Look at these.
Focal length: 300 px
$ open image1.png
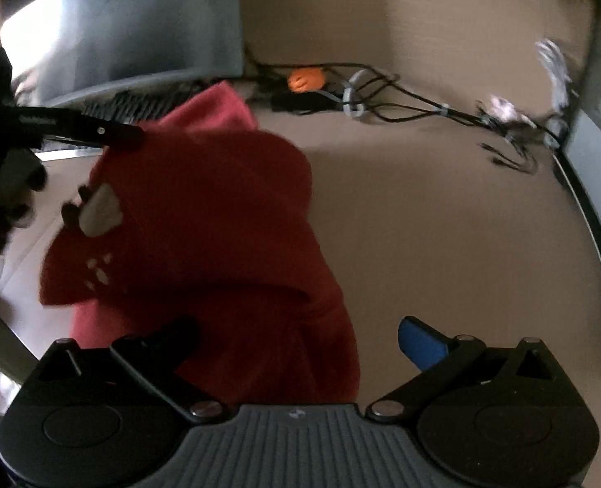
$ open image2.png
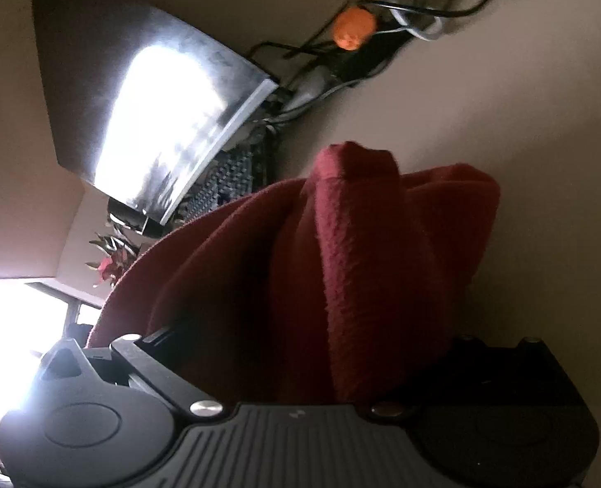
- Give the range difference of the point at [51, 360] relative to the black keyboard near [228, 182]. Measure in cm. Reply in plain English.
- Estimated -44.0 centimeters.
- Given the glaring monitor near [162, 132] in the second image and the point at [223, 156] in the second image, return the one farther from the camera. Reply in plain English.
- The point at [223, 156] in the second image, I'd say.
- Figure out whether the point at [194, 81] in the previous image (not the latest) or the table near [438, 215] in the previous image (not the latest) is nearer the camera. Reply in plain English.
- The table near [438, 215] in the previous image (not the latest), it seems.
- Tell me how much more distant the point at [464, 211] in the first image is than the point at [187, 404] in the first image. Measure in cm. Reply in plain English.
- by 24.4 centimeters
